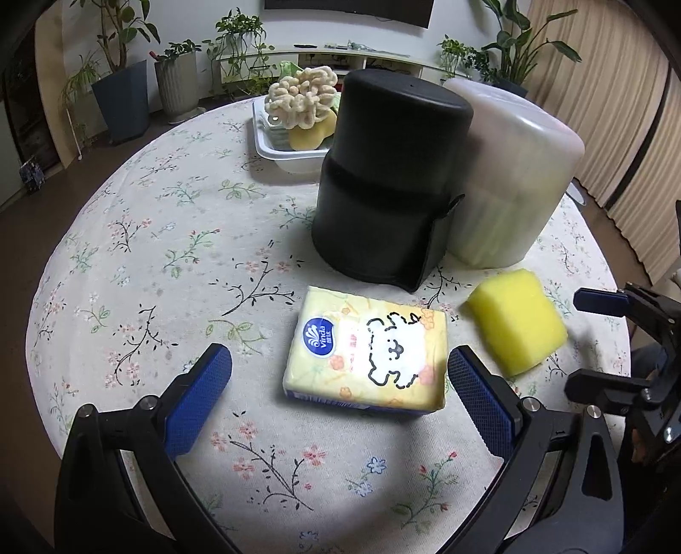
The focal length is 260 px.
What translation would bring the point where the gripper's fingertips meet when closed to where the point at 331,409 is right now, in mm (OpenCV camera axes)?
(-3, 34, -11)

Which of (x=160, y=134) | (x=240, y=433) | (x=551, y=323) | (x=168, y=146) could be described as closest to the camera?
(x=240, y=433)

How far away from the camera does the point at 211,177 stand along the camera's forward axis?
0.719ft

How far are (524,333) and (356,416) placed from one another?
0.108m

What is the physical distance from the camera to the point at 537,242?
0.221 metres

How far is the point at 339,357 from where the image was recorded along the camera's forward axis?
0.361 ft

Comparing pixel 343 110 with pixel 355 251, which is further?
pixel 355 251

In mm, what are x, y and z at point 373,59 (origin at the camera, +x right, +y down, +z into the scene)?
(279, -1692, 1564)

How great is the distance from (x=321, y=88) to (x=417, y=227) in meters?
0.171

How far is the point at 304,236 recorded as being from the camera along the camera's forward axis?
0.186 m

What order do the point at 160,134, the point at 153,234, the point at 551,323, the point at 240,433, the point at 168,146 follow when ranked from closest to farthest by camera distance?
the point at 240,433
the point at 551,323
the point at 153,234
the point at 168,146
the point at 160,134

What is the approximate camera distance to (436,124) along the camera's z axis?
0.328ft

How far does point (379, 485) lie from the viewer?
0.316 ft

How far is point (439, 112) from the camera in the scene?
94 mm

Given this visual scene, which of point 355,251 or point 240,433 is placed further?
point 355,251

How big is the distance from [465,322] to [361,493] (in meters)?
0.121

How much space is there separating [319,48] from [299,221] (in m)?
1.884

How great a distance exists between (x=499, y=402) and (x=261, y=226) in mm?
180

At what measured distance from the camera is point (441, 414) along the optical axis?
121mm

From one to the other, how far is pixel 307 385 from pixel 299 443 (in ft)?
0.118

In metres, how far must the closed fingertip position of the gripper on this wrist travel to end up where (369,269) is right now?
0.052

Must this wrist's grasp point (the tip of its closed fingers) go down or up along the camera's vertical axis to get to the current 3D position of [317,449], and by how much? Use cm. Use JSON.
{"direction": "down", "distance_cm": 5.1}

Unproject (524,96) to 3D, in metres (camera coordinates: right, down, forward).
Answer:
(1.907, -1.800, 1.722)

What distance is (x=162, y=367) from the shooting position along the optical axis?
11.6 cm

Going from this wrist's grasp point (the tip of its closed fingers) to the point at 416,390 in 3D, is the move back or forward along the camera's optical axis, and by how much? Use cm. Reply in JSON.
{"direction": "back", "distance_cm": 2.6}

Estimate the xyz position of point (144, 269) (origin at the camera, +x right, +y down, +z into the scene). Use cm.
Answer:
(-14.0, -0.2, 15.1)
